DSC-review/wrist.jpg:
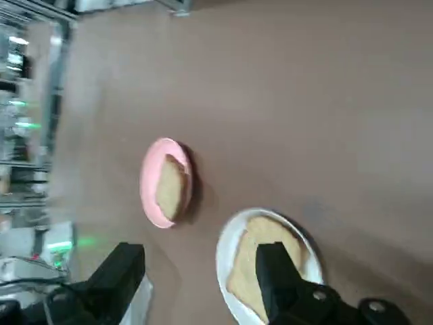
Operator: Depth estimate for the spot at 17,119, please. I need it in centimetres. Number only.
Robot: 282.7
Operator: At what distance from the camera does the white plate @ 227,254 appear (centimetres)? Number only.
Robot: 43.4
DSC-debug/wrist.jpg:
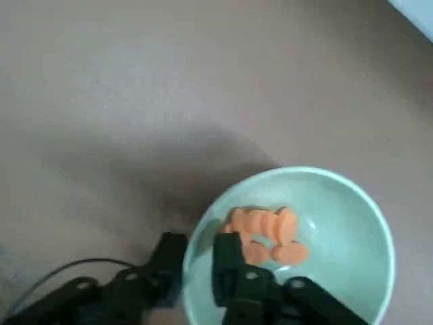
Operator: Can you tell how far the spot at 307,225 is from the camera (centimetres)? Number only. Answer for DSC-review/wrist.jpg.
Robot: 34.6
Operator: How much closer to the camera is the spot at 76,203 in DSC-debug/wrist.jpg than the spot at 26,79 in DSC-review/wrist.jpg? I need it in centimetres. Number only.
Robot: 308.3
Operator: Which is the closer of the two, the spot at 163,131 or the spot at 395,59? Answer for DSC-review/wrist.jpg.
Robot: spot at 395,59
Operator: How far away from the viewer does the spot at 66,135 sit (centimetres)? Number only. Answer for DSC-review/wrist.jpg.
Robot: 144.9
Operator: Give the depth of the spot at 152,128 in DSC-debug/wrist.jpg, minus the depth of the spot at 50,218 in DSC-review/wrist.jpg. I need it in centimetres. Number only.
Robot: -143.3
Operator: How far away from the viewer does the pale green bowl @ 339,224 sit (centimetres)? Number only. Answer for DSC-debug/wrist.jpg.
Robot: 16.9
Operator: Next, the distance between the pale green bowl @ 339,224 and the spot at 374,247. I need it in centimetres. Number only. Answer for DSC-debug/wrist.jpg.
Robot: 2.4
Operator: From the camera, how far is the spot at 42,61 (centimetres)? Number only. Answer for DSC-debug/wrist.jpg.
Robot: 16.7
